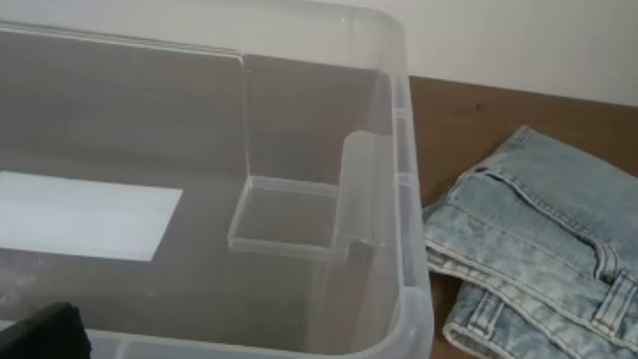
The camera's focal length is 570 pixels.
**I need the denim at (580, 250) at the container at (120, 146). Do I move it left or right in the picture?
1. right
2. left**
2

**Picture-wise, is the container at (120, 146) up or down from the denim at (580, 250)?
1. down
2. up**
2

